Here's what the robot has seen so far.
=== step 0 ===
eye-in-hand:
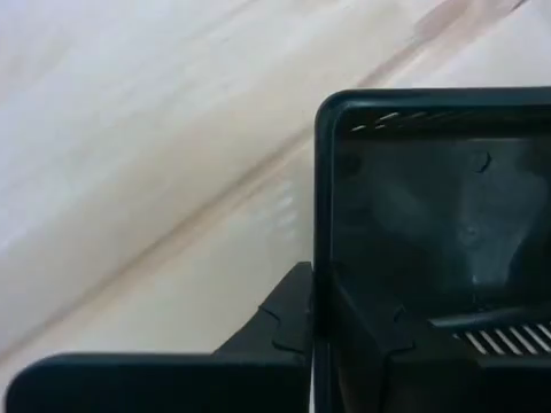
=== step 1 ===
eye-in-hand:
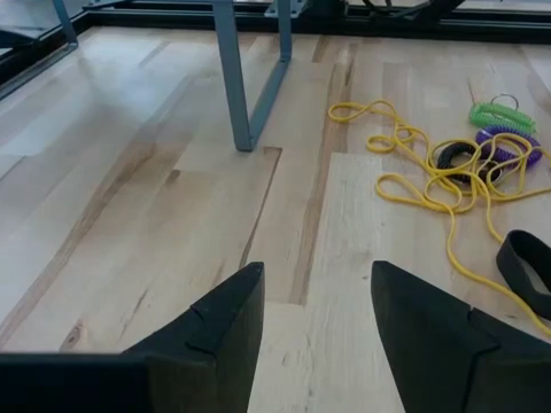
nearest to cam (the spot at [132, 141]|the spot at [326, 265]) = The spot at [326, 265].
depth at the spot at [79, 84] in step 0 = 13.1 centimetres.
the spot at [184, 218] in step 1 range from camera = 28.0 centimetres.
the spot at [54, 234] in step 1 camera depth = 27.3 centimetres.
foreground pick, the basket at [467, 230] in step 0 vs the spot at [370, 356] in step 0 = The spot at [370, 356] in step 0.
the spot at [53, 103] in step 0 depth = 12.9 centimetres.
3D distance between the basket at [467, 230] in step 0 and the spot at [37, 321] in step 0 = 16.0 centimetres.
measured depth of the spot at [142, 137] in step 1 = 36.1 centimetres.
